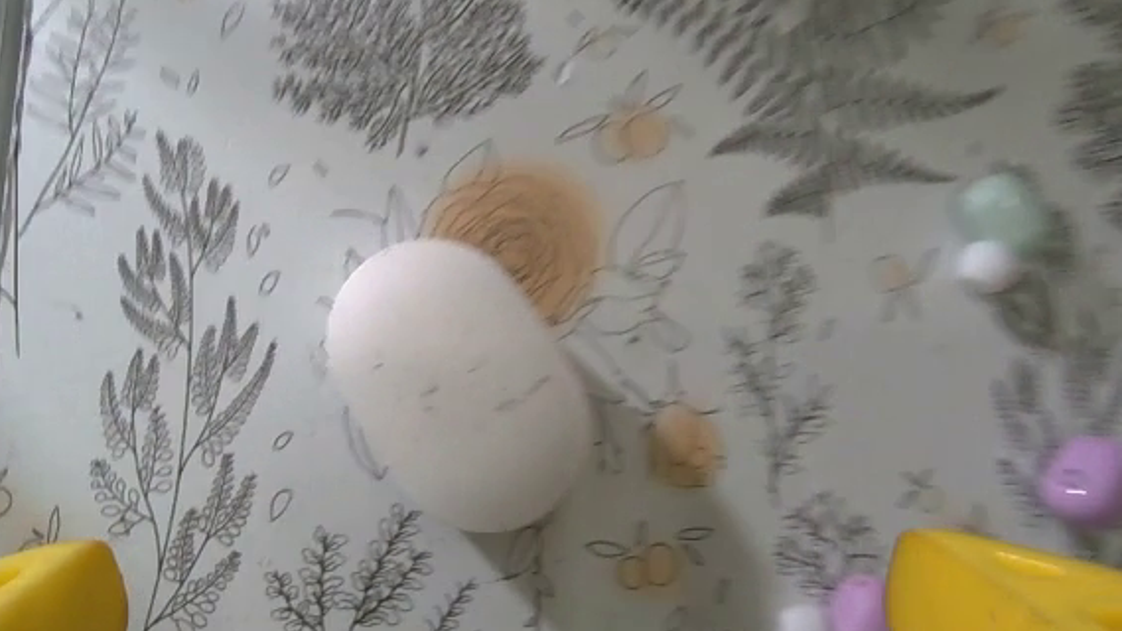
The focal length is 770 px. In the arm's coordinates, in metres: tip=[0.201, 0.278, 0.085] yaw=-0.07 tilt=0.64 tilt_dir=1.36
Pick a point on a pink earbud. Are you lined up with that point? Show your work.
Pink earbud: at (850, 624)
Spot straight below the gripper: (475, 525)
Error right in the picture ≈ 0.079 m
Error up in the picture ≈ -0.024 m
Picture right, in the arm's axes = (cos(yaw), sin(yaw)) = (cos(-0.07), sin(-0.07)) = (0.998, -0.070)
Picture up, in the arm's axes = (-sin(yaw), cos(yaw)) = (0.070, 0.998)
Move = error right · picture right + error up · picture up = 0.079 · (0.998, -0.070) + (-0.024) · (0.070, 0.998) = (0.077, -0.029) m
Goal = tip + move = (0.201, 0.278) + (0.077, -0.029) = (0.278, 0.249) m
Distance to move = √(0.077² + (-0.029)²) = 0.082 m
Lined up (within 0.02 m)? 0.082 ≥ 0.02, so no
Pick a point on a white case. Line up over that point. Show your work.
White case: at (456, 383)
Spot straight below the gripper: (475, 525)
Error right in the picture ≈ -0.003 m
Error up in the picture ≈ 0.026 m
Picture right, in the arm's axes = (cos(yaw), sin(yaw)) = (cos(-0.07), sin(-0.07)) = (0.998, -0.070)
Picture up, in the arm's axes = (-sin(yaw), cos(yaw)) = (0.070, 0.998)
Move = error right · picture right + error up · picture up = -0.003 · (0.998, -0.070) + 0.026 · (0.070, 0.998) = (-0.001, 0.026) m
Goal = tip + move = (0.201, 0.278) + (-0.001, 0.026) = (0.200, 0.304) m
Distance to move = √((-0.001)² + 0.026²) = 0.026 m
Lined up to begin with (within 0.02 m)? 0.026 ≥ 0.02, so no
